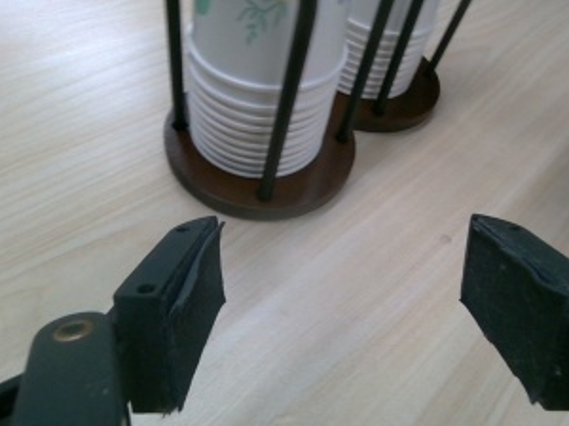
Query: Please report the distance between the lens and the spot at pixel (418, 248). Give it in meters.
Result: Around 0.216 m.
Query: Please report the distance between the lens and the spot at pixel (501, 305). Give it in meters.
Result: Around 0.084 m.
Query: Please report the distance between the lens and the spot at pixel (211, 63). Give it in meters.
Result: Around 0.171 m.
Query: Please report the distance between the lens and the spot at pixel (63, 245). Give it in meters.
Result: Around 0.193 m.
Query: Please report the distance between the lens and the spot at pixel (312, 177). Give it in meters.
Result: Around 0.220 m.
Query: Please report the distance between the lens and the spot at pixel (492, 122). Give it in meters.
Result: Around 0.288 m.
